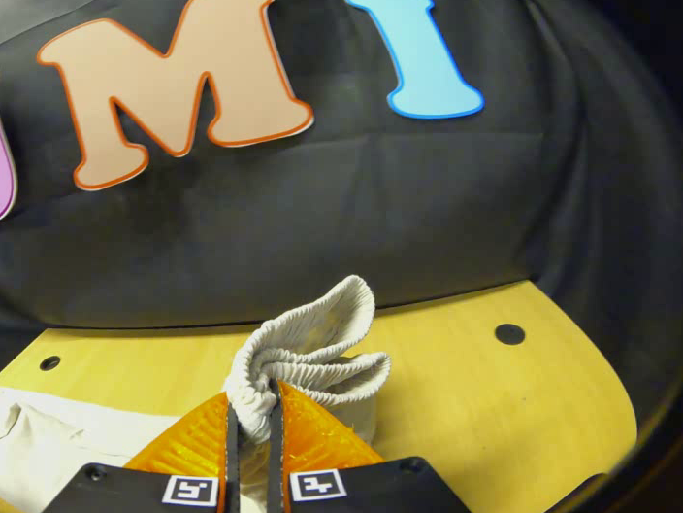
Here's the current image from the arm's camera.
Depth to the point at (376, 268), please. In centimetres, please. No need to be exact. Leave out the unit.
52
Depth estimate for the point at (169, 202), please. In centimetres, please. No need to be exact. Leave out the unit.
43
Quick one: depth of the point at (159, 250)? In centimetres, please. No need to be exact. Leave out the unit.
46
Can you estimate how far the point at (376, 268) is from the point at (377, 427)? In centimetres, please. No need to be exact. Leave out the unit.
28
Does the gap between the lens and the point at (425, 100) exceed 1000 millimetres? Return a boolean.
false
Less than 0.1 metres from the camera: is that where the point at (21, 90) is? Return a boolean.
false
